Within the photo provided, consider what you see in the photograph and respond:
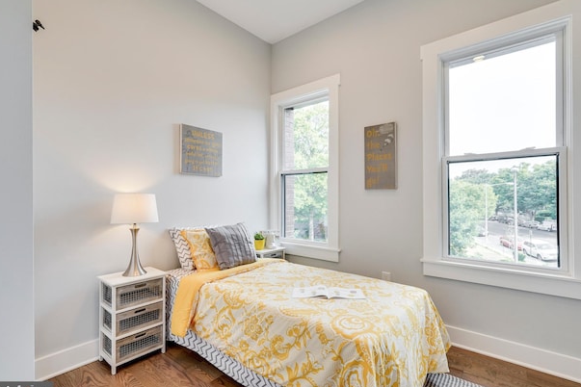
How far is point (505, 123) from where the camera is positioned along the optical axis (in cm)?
219

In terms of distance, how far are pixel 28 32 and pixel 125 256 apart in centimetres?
189

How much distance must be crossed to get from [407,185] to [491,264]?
2.97ft

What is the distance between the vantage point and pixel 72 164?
2091 mm

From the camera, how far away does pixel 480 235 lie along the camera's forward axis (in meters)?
2.28

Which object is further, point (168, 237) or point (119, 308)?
point (168, 237)

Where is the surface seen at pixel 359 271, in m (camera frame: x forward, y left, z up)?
(2.83, -0.71, -0.80)

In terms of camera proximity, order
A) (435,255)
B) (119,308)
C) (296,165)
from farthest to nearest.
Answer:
1. (296,165)
2. (435,255)
3. (119,308)

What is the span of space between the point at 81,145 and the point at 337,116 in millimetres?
2316

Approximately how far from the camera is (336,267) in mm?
3019

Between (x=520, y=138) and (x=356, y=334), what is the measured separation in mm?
1976

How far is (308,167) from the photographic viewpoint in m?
3.39

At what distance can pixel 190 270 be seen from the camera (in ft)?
8.04

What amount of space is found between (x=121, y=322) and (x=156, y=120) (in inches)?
66.0

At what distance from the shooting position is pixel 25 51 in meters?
0.85

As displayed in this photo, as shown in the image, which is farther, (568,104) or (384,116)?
(384,116)

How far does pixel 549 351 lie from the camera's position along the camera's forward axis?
193cm

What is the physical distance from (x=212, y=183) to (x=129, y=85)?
114cm

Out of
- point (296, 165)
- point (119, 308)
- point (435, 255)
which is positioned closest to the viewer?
point (119, 308)

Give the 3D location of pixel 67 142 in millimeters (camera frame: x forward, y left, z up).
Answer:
(2074, 1620, 367)

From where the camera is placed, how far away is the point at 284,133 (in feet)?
12.0

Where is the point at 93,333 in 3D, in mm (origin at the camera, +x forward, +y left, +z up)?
(2167, 1513, -1082)

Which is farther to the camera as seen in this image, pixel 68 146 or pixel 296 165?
pixel 296 165
